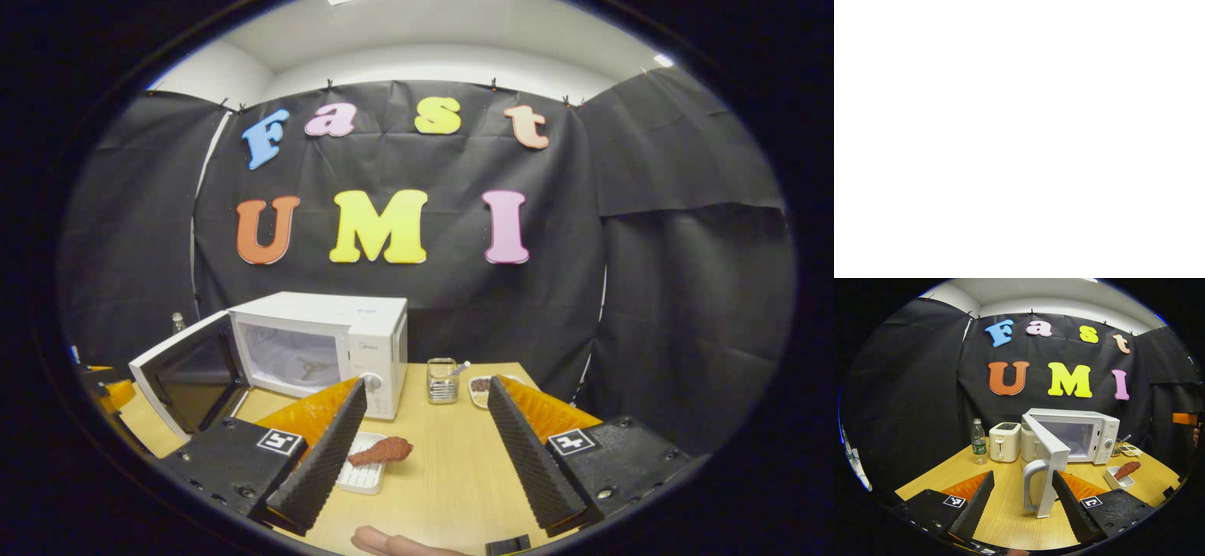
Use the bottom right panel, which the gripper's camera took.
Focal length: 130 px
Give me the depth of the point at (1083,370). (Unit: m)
0.769
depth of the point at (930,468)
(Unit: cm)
62.2
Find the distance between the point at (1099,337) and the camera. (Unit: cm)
68.6
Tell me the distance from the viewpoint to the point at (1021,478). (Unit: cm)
37.5
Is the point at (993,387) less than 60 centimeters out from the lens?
No
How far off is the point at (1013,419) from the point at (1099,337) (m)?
1.103
